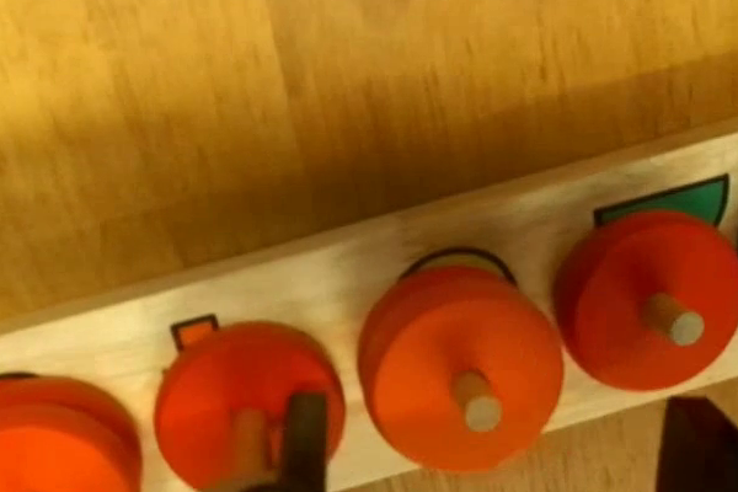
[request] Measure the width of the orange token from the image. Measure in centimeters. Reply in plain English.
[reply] Around 3.6 centimetres across.
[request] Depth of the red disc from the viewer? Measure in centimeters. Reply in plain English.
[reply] Roughly 16.6 centimetres.
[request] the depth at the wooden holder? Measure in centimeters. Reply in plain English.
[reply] Estimated at 17.1 centimetres.
